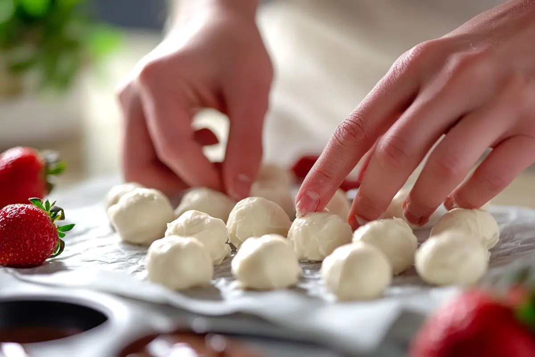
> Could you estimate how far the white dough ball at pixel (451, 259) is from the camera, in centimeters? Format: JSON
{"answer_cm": 37.6}
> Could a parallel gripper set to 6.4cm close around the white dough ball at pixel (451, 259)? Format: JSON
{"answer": true}
